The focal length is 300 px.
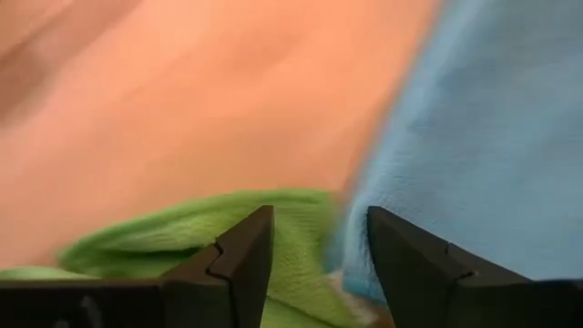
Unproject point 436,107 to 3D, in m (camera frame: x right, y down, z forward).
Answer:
(0.064, -0.027, 0.132)

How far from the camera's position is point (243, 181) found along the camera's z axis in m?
0.133

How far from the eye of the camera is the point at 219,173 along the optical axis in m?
0.133

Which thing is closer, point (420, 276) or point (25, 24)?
point (420, 276)

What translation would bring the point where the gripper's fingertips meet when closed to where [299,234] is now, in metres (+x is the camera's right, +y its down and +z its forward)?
(-0.008, 0.009, 0.014)

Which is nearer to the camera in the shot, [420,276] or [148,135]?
[420,276]

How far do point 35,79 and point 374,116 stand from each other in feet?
0.521

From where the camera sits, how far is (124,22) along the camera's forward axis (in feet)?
0.454

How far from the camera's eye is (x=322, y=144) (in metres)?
0.134

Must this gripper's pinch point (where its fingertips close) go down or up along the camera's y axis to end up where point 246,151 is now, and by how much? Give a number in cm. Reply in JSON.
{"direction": "up", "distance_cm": 2.6}

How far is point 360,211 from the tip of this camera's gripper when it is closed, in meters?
0.024

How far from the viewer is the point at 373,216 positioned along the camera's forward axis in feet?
0.327

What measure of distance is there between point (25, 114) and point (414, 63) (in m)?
0.182

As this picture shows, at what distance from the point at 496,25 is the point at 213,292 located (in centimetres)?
16.3

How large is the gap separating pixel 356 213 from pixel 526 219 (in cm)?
7.5

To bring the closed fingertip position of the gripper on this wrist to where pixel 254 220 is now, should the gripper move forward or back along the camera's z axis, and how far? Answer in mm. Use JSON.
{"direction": "back", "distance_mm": 19}

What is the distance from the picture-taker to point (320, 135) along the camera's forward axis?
0.440 ft

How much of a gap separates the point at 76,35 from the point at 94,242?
9.7cm

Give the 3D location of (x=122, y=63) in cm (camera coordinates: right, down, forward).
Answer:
(-8.0, -4.8, 13.7)

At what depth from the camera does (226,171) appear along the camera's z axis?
133 millimetres

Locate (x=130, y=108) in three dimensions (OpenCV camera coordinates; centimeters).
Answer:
(-7.6, -2.7, 13.5)

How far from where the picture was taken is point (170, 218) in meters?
0.121

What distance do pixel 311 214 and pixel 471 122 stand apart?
0.273 ft

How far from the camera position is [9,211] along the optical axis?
133 millimetres
